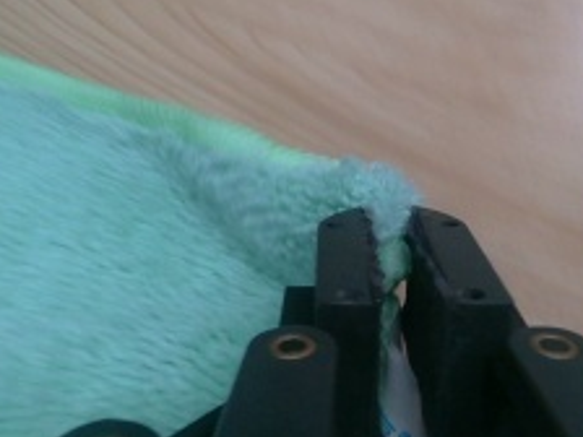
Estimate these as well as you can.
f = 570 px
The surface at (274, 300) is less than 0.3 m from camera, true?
yes
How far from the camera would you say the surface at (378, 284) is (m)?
It's 0.082 m away.
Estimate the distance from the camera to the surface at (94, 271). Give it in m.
About 0.115 m.
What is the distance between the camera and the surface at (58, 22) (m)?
I'd say 0.177 m.
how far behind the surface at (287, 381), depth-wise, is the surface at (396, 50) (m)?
That's about 0.099 m.
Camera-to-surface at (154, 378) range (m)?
Estimated at 0.097 m.
